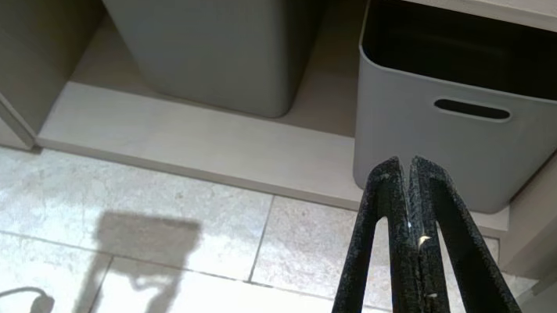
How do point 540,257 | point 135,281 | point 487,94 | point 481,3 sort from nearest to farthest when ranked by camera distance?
1. point 481,3
2. point 487,94
3. point 540,257
4. point 135,281

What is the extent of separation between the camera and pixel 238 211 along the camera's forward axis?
0.789 m

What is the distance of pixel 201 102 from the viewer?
83.7cm

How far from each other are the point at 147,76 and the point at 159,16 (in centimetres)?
15.8

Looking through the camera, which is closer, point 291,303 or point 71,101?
point 291,303

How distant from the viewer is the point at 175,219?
793mm

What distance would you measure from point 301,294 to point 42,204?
0.409 m

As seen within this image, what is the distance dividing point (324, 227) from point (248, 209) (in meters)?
0.119

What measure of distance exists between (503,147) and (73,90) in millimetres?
661

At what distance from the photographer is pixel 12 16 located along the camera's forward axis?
0.735 metres

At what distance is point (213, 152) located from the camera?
81.3cm

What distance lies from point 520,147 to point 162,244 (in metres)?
0.520

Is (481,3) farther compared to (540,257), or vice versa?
(540,257)

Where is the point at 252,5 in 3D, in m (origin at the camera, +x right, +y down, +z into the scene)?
(-0.027, -0.172, 0.607)

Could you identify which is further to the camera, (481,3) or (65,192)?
(65,192)

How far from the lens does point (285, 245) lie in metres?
0.761

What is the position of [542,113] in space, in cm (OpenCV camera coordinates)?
(26.5, -4.5, 47.8)

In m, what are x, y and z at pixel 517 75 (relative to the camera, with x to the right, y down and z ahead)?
(0.348, -0.121, 0.703)

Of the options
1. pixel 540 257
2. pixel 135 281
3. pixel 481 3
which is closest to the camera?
pixel 481 3

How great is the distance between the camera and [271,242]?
0.764 metres

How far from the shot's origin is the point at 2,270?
0.773 metres

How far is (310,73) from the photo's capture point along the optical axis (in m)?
0.856

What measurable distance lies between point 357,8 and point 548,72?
39.1cm
